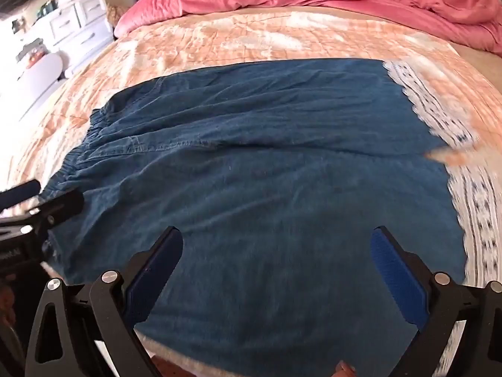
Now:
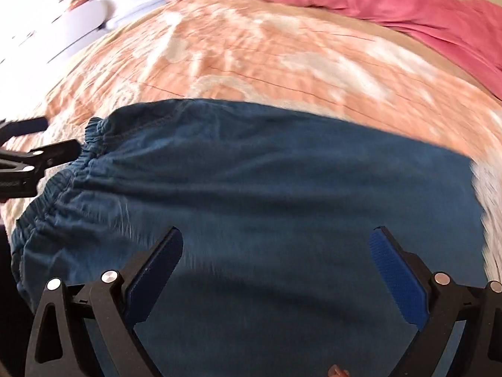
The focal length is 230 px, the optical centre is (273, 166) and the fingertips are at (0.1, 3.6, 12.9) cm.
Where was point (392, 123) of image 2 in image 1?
[310, 57]
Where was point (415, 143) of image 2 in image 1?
[329, 61]
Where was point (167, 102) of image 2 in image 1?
[149, 83]
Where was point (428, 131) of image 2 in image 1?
[341, 55]
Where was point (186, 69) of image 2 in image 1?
[154, 69]
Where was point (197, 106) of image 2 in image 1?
[171, 77]
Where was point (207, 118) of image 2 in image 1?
[179, 82]
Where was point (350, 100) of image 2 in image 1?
[276, 53]
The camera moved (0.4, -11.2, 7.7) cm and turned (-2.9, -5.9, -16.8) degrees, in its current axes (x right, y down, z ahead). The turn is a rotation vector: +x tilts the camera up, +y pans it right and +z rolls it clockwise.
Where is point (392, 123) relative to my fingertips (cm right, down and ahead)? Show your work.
Match in image 1: (310, 57)
Lens distortion: too large to triangulate
Depth by eye ≈ 24.1 cm
Right of the camera ≈ 14.0 cm
Down from the camera ≈ -5.1 cm
From the fingertips = (right, down, depth) - fingertips = (14.0, -5.1, 24.1) - (0.1, 3.6, 12.9) = (13.9, -8.7, 11.2) cm
Between the fingers? no
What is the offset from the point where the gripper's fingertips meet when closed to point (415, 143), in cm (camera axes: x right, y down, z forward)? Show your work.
Match in image 1: (329, 61)
Lens distortion: too large to triangulate
Depth by eye ≈ 21.4 cm
Right of the camera ≈ 15.3 cm
Down from the camera ≈ -2.5 cm
From the fingertips = (right, down, depth) - fingertips = (15.3, -2.5, 21.4) - (0.1, 3.6, 12.9) = (15.2, -6.1, 8.5) cm
Between the fingers? no
